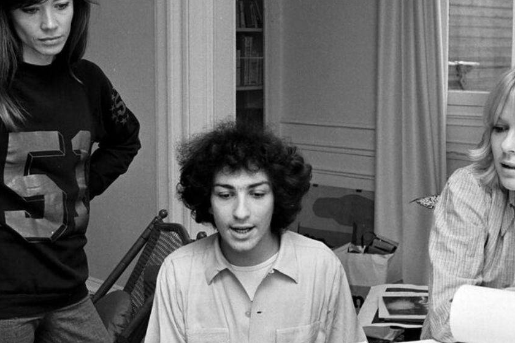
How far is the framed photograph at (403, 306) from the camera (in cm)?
264.5
